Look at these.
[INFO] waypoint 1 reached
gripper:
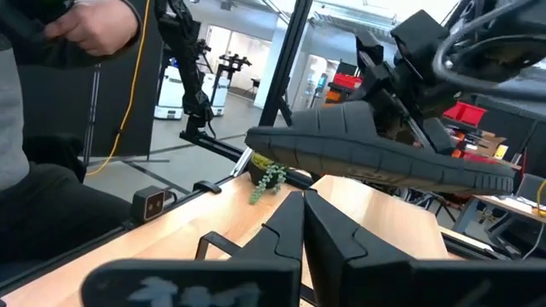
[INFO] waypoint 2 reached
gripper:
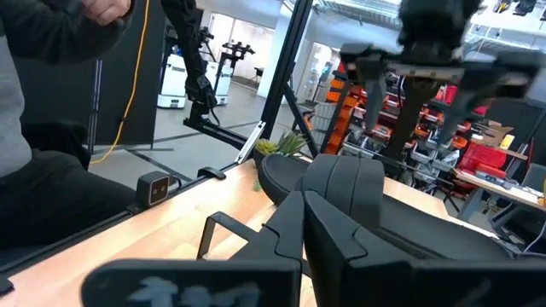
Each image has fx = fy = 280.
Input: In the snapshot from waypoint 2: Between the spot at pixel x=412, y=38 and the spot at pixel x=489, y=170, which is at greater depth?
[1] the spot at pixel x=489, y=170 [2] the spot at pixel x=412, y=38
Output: 1
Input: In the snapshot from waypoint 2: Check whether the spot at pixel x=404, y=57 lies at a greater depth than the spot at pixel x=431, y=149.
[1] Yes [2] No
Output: 2
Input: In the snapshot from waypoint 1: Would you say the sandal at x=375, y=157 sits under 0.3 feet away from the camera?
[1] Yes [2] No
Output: 2
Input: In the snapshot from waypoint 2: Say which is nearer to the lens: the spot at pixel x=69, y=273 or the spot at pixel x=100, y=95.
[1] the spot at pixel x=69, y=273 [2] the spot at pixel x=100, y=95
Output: 1
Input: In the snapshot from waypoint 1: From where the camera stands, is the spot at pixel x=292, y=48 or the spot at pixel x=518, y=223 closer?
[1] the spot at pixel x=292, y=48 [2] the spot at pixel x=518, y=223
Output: 1
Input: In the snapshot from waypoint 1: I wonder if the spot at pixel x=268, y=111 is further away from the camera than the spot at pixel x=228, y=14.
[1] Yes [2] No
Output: 2
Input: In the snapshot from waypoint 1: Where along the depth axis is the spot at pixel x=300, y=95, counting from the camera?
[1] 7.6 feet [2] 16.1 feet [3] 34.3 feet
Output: 2
